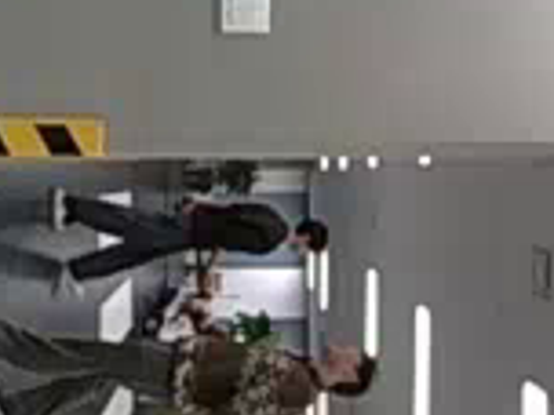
Input: please estimate depth for the spot at (490, 409)
a: 4.95 m b: 2.30 m
Output: a
Input: Can you tell if the spot at (508, 194) is more than 9 m away from the camera?
a: Yes b: No
Output: b
Input: So how far away from us is the spot at (388, 92) in this picture?
a: 2.02 m b: 0.98 m
Output: a
Input: Using depth, how far is the spot at (486, 358) from the spot at (5, 49)?
a: 2.62 m b: 3.88 m
Output: b
